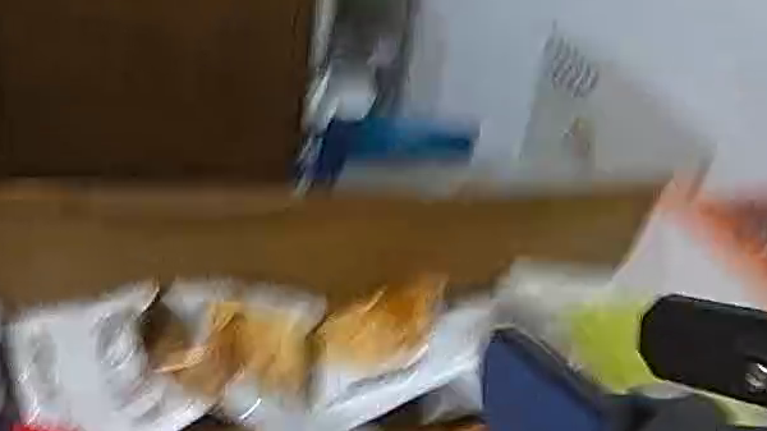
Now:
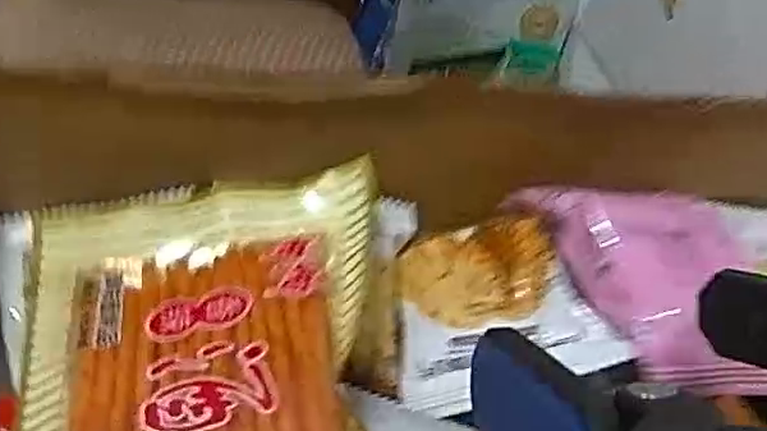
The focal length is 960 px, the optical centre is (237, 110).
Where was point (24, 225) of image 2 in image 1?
[34, 320]
